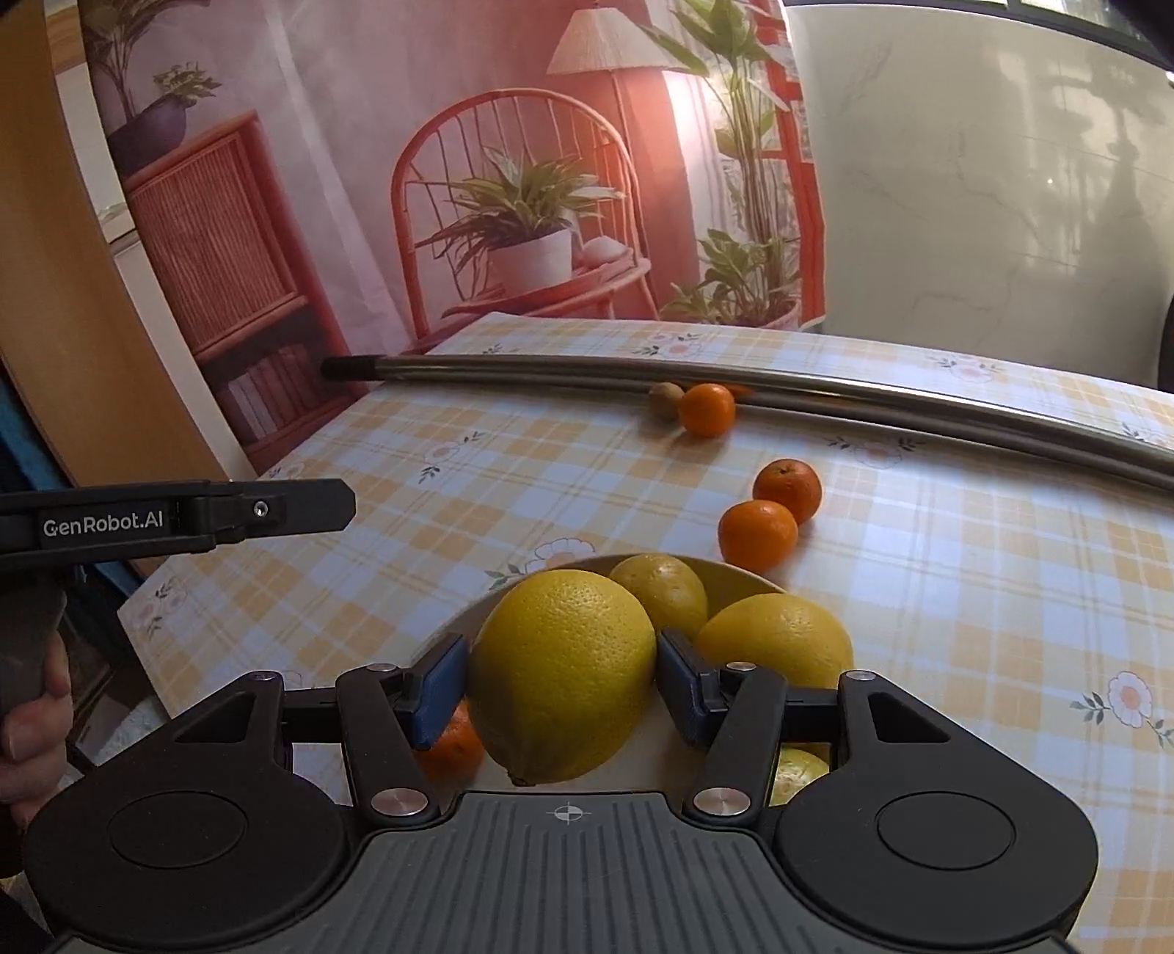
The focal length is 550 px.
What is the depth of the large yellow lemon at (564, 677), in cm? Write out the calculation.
Actual span ≈ 4.1 cm
Edge pixels: (469, 671), (652, 684)
Span in the image = √((652 - 469)² + (684 - 671)²) = 183 px
Depth = focal length · actual span / span in the image = 550 · 4.1 / 183 = 12.3 cm
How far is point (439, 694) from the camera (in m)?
0.103
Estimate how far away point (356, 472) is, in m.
0.442
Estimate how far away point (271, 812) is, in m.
0.050
